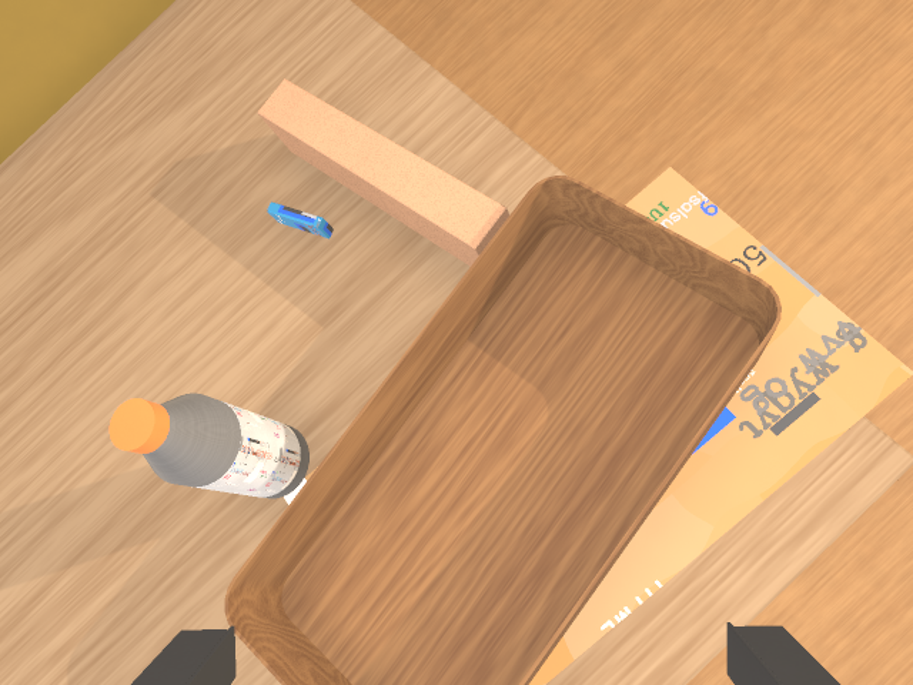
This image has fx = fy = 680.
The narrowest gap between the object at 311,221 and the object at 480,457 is 15.5 centimetres.
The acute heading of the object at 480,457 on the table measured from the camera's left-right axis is 52°.
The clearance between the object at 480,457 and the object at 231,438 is 3.7 centimetres.
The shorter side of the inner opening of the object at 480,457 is 17.5 centimetres.
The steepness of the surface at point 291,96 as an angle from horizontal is 0°.
